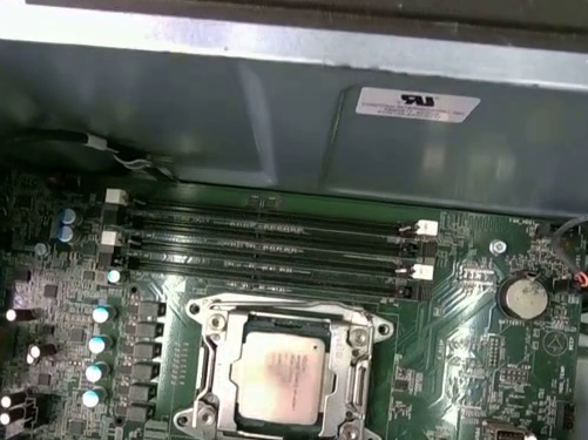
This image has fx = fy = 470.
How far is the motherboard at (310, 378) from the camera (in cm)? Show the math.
Physical size ~ 28.3 cm
Opposite edges: (5, 360), (572, 394)
Apparent size = sqrt((572 - 5)**2 + (394 - 360)**2) = 568 px
Depth = focal length * physical size / apparent size = 470 * 28.3 / 568 = 23.4 cm
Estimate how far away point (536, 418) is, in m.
0.23
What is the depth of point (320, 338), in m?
0.22
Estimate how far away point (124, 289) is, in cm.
23.3
